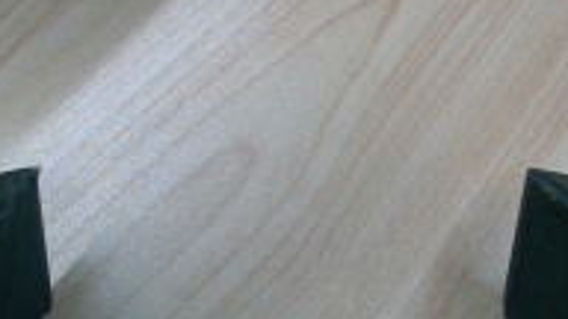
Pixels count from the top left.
Looking at this photo, what's the depth of pixel 374,104 in millimetres? 123 millimeters
Work out how far pixel 267,51 is from the camera's viewpoint. Answer in millimetres. 127 millimeters
Seen from the camera, which is farther off, pixel 199,28 or pixel 548,255? pixel 199,28
Which has the lower depth value, pixel 353,60 or pixel 412,276? pixel 412,276
How far is pixel 288,13 from me, looking through this camera in millimetres? 133 millimeters
Estimate the distance that separates pixel 288,13 and pixel 267,51. Answer in millimetres. 11 millimeters
